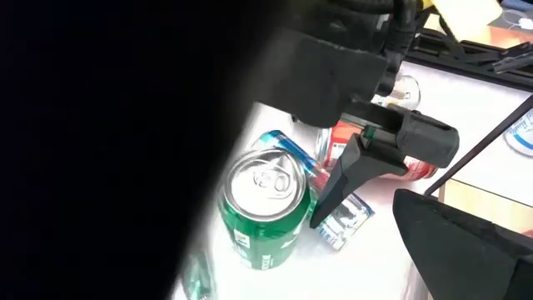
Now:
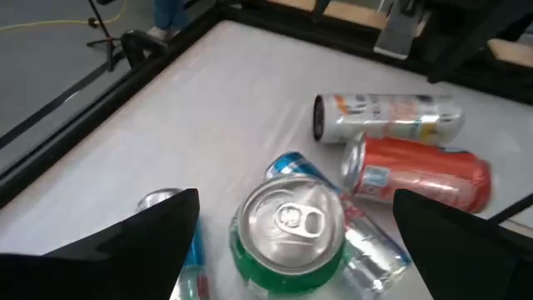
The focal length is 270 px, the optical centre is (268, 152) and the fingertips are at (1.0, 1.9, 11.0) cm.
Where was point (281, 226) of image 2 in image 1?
[257, 187]
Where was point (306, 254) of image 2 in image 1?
[277, 206]
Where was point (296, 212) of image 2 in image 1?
[268, 176]
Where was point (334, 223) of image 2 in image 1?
[297, 182]
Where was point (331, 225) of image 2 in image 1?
[295, 183]
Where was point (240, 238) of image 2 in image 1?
[225, 198]
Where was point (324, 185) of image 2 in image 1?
[290, 154]
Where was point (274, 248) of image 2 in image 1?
[253, 203]
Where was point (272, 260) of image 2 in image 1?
[251, 212]
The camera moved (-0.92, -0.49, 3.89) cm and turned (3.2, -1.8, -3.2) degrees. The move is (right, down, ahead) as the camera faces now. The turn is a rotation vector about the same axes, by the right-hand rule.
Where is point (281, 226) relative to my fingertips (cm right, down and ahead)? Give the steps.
In image 1: (257, 187)
Lens distortion: small
Without the rotation = (257, 187) rotated by (-3.2, 1.8, 3.2) degrees = (263, 202)
Disparity in y = 202 - 226 = -24 px
Pixels from centre = 202 - 152 = 50 px
Depth = (focal length * move down - pixels from centre * move ahead) / disparity = (270 * (-0.49) - 50 * 3.89) / (-24) = (-132.3 - 194.5) / (-24) = -326.8 / (-24) = 13.6 cm
Right of the camera = (x - centre x) * depth / focal length = (281 - 268) * 13.6 / 270 = 0.7 cm
Down from the camera = (y - centre y) * depth / focal length = (226 - 152) * 13.6 / 270 = 3.7 cm
Offset = (right, down, depth) - fingertips = (0.7, 3.7, 13.6) - (1.0, 1.9, 11.0) = (-0.3, 1.8, 2.6) cm
Between the fingers? no
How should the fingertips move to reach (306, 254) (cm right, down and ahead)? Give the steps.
In image 1: (277, 206)
Lens distortion: small
Without the rotation = (277, 206) rotated by (-3.2, 1.8, 3.2) degrees = (282, 223)
Disparity in y = 223 - 254 = -31 px
Pixels from centre = 223 - 152 = 71 px
Depth = (focal length * move down - pixels from centre * move ahead) / disparity = (270 * (-0.49) - 71 * 3.89) / (-31) = (-132.3 - 276.19) / (-31) = -408.49 / (-31) = 13.2 cm
Right of the camera = (x - centre x) * depth / focal length = (306 - 268) * 13.2 / 270 = 1.9 cm
Down from the camera = (y - centre y) * depth / focal length = (254 - 152) * 13.2 / 270 = 5.0 cm
Offset = (right, down, depth) - fingertips = (1.9, 5.0, 13.2) - (1.0, 1.9, 11.0) = (0.9, 3.1, 2.2) cm
Between the fingers? no
